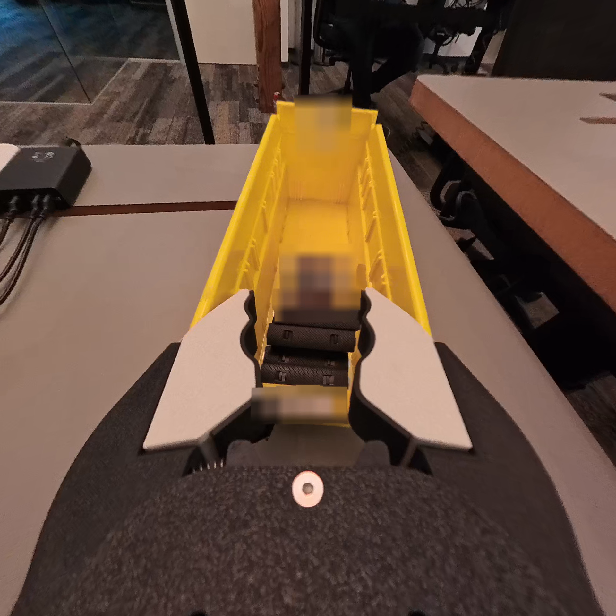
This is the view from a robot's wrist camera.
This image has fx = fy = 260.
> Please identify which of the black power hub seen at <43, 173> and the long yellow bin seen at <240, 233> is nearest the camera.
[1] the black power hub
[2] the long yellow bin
[2]
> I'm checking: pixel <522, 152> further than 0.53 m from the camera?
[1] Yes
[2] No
[2]
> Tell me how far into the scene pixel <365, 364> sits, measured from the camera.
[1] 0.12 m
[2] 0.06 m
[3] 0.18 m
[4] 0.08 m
[4]
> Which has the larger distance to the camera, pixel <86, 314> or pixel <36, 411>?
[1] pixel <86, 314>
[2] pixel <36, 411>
[1]
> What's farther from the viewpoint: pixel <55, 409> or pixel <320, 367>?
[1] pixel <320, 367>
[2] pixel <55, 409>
[2]
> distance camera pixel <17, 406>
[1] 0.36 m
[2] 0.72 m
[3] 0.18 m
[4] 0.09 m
[3]
